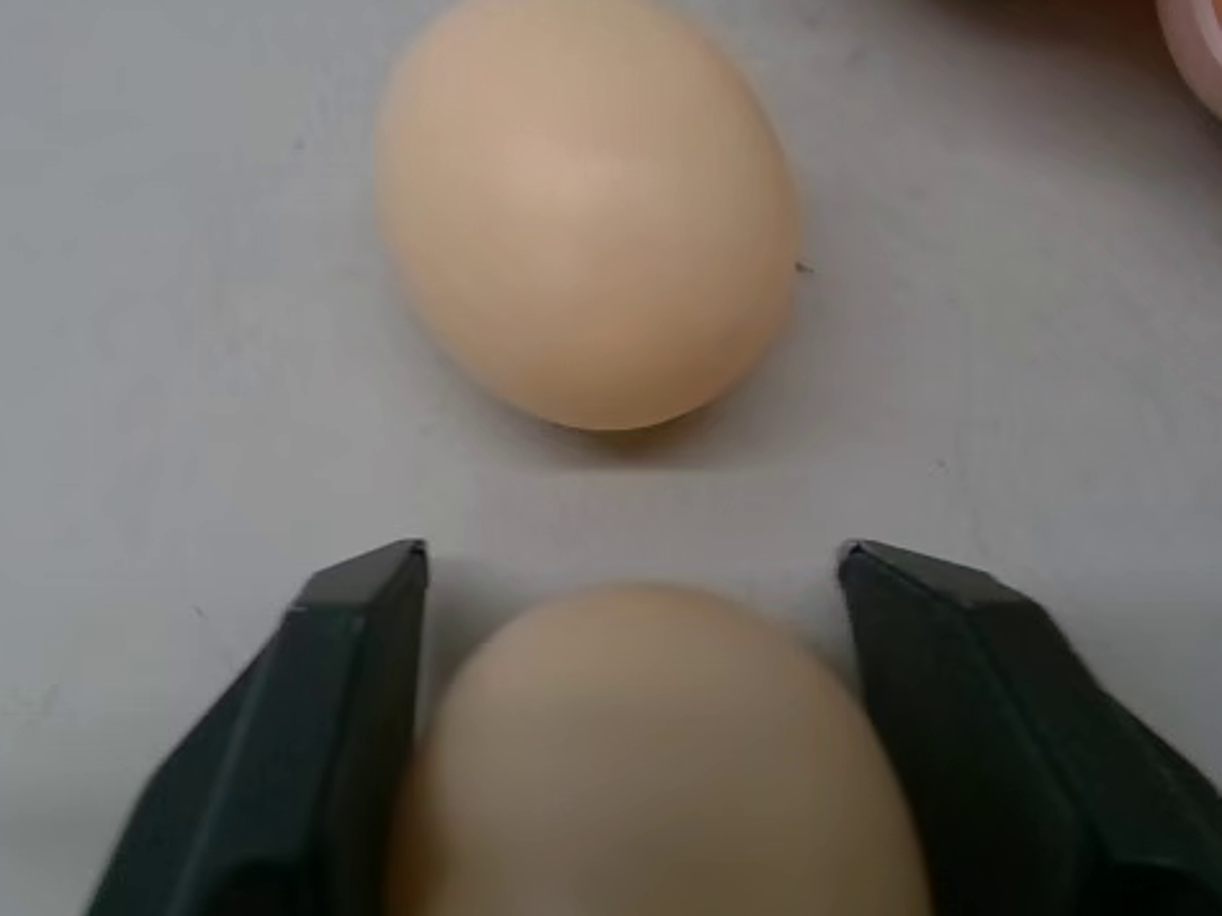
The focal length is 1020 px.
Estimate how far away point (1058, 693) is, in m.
0.069
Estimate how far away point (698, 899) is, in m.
0.068
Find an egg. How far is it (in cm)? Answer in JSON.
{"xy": [592, 209], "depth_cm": 8.2}
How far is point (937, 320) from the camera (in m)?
0.110
